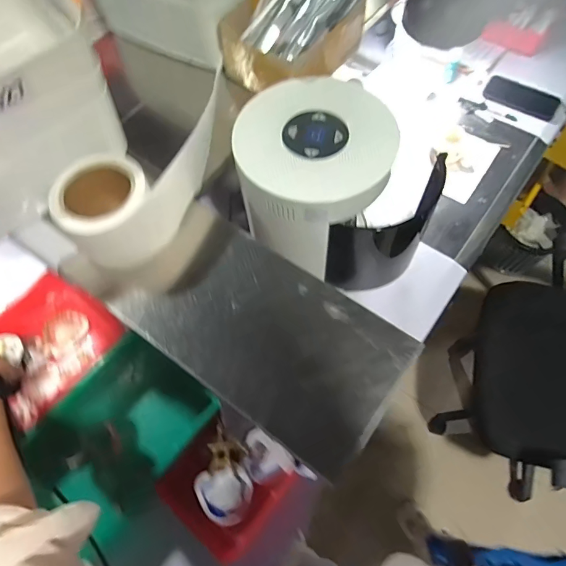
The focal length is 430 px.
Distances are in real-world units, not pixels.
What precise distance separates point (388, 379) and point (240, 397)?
7.12 inches

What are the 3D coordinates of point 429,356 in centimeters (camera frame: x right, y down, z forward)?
(56.7, 28.5, 165.2)

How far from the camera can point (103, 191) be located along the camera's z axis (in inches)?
22.38

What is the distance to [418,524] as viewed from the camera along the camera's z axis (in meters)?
1.381

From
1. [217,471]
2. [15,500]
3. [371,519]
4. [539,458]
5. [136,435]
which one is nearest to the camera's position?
[15,500]

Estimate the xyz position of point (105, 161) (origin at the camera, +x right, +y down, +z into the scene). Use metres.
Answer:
(-0.228, -0.156, 0.550)

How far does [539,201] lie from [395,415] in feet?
3.598

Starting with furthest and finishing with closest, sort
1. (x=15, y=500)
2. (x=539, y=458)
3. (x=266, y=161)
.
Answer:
(x=539, y=458) → (x=266, y=161) → (x=15, y=500)

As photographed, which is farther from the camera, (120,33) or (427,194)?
(120,33)

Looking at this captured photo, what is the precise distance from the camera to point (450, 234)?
935 millimetres

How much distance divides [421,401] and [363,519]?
0.465 meters

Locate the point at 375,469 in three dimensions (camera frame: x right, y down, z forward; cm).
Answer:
(33.1, 67.0, 153.4)

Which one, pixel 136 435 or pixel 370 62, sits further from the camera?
pixel 370 62

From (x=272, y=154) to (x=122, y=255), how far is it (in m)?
0.257

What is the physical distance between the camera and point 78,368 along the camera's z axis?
77.0 centimetres

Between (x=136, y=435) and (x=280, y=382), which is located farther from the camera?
(x=136, y=435)

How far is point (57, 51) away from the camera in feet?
1.652

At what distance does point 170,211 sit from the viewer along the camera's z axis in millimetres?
598

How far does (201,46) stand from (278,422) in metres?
0.658

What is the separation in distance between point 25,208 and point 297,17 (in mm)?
507

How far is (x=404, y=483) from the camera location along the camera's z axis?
1.516 m

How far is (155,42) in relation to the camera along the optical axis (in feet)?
2.649

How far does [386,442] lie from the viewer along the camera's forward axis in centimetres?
158.0
